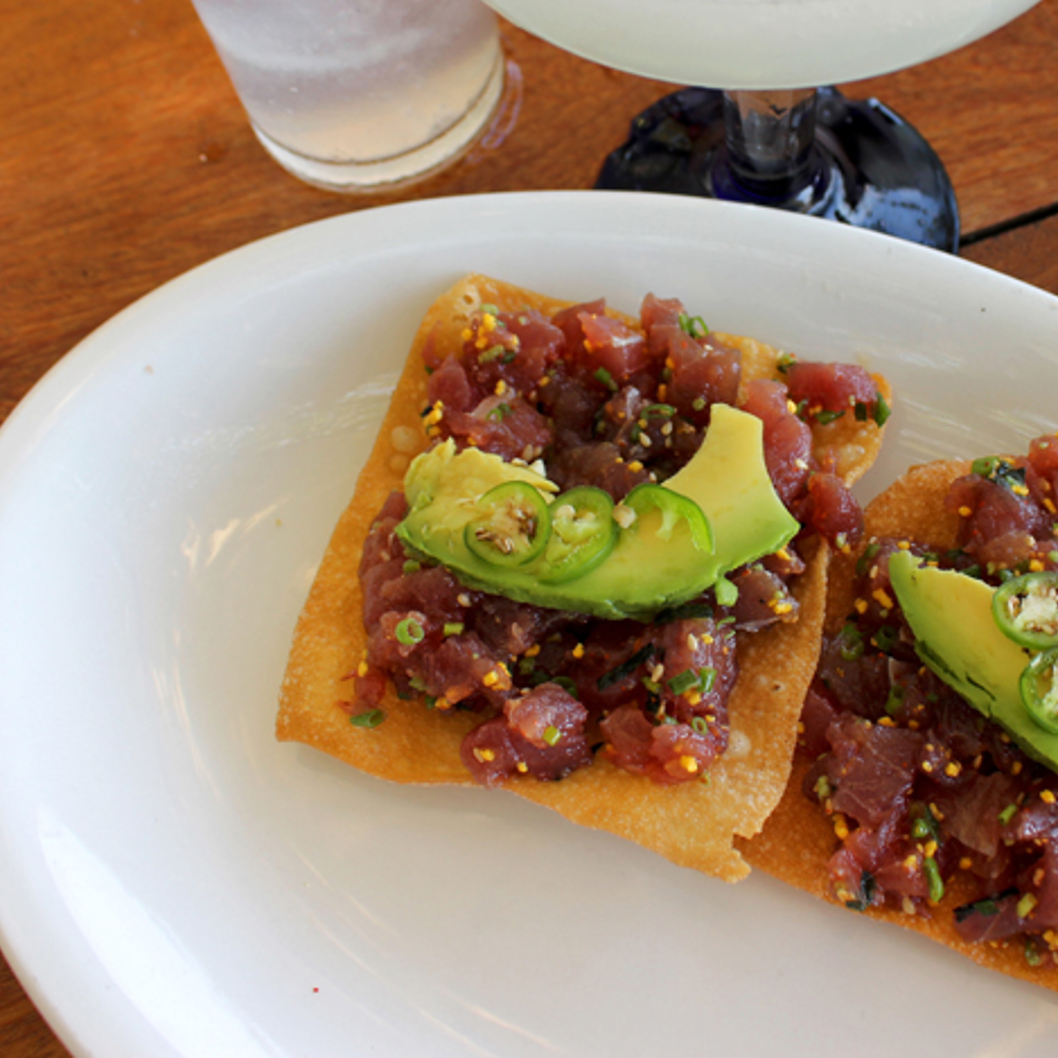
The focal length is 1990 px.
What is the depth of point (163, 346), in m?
0.342
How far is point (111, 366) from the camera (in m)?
0.339
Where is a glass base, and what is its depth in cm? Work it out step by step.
Location: (833, 168)
Endpoints: (616, 150), (950, 190)
Apparent span = sqrt((950 - 616)^2 + (190 - 150)^2) = 336 px
True span ≈ 6.8 cm
Depth = focal length * true span / apparent span = 1990 * 6.8 / 336 = 40.3 cm
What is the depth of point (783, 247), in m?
0.354
